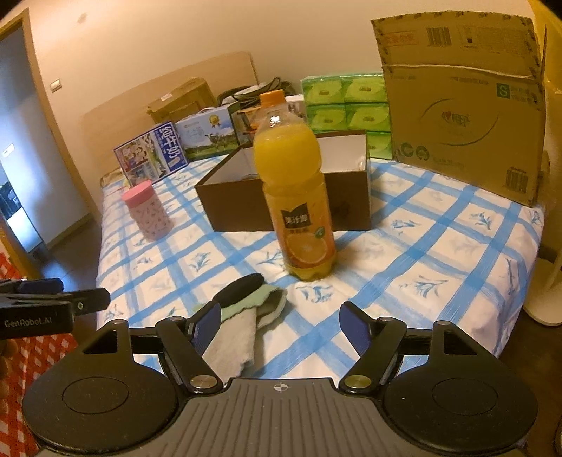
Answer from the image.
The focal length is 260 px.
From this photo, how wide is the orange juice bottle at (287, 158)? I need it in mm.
81
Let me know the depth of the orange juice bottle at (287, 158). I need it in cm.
30.0
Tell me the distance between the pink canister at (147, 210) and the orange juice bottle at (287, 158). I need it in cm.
43.9
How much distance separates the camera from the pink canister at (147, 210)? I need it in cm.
58.3
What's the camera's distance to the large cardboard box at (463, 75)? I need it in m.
0.350
